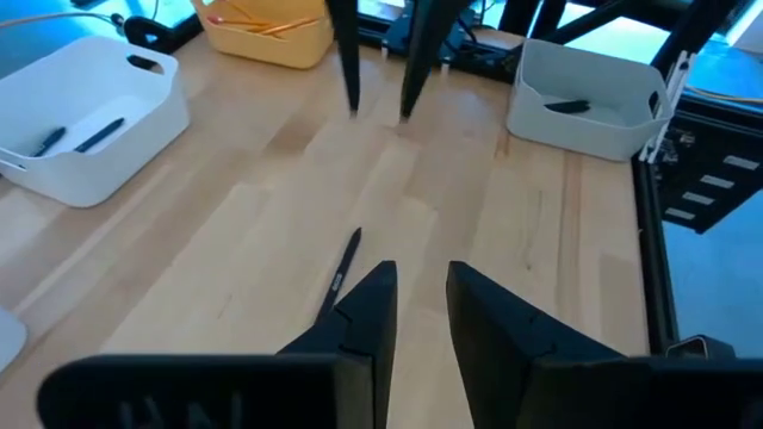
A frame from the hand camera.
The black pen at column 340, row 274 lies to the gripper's left.
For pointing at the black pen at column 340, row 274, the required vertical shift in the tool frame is down.
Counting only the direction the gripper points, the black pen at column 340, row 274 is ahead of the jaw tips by 10.0 in.
